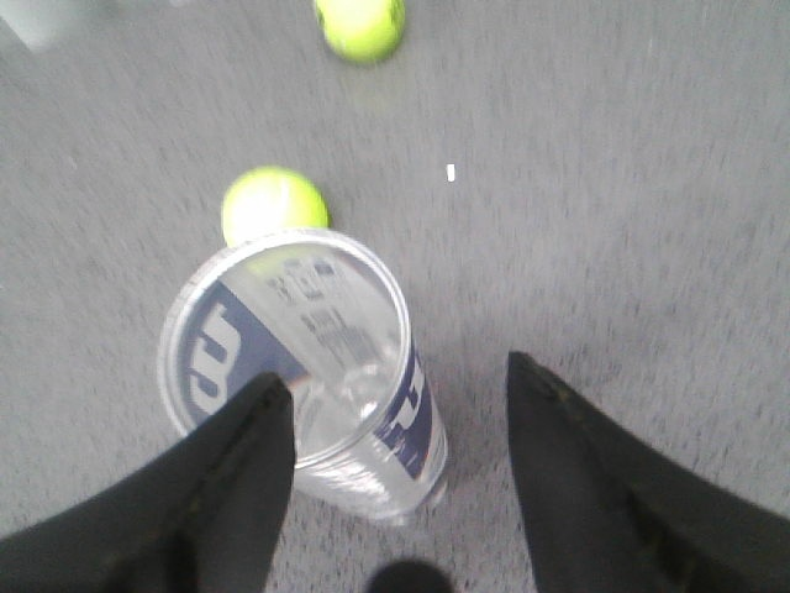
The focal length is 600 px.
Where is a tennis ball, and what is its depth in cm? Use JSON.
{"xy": [273, 198], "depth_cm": 37.4}
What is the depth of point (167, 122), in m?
0.499
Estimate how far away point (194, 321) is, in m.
0.186
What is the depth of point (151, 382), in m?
0.404
